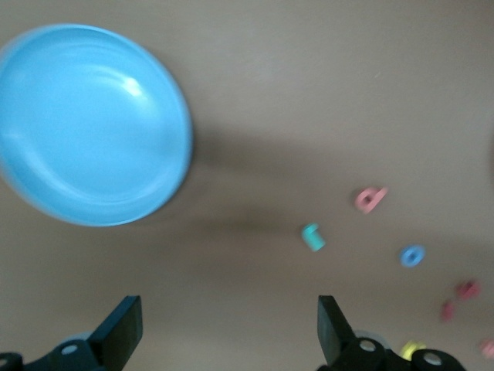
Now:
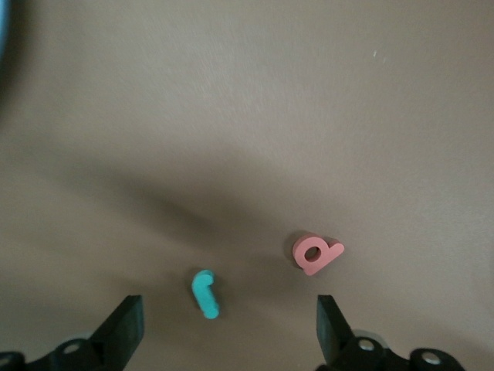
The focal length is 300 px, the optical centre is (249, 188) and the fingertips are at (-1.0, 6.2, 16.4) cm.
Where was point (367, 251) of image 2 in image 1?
[400, 190]
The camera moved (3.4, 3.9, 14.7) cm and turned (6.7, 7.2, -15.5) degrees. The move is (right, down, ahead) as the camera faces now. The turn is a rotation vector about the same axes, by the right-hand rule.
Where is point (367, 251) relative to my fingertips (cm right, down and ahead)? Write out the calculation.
Same point in image 1: (400, 190)
Lens distortion: small
Without the rotation = (400, 190) rotated by (-6.7, -7.2, 15.5) degrees = (347, 258)
Disparity in x = 347 - 367 = -20 px
Pixels from centre = 347 - 249 = 98 px
Depth = (focal length × move right - pixels from centre × move ahead) / disparity = (300 × 3.4 - 98 × 14.7) / (-20) = (1020 - 1440.6) / (-20) = -420.6 / (-20) = 21.0 cm
Right of the camera = (x - centre x) × depth / focal length = (367 - 249) × 21.0 / 300 = 8.3 cm
Down from the camera = (y - centre y) × depth / focal length = (251 - 188) × 21.0 / 300 = 4.4 cm
From the fingertips = (right, down, depth) - fingertips = (8.3, 4.4, 21.0) - (-1.0, 6.2, 16.4) = (9.3, -1.8, 4.6) cm
Between the fingers? no
